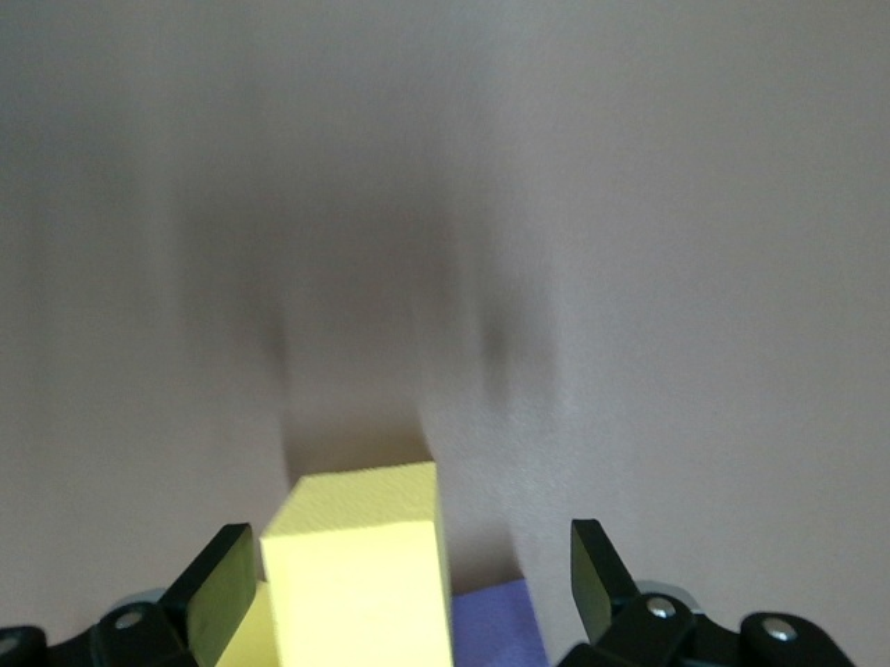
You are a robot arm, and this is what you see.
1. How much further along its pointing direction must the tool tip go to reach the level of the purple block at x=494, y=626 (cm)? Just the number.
4.0
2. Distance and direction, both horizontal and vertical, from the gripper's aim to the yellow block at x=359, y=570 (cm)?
left by 1.9, down by 2.3
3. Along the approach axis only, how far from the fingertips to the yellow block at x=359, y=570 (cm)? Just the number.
1.7
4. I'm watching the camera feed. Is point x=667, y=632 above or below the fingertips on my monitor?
below
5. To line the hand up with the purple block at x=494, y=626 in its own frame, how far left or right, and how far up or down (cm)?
right by 2.9, down by 6.0
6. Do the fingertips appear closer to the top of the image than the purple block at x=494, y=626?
yes
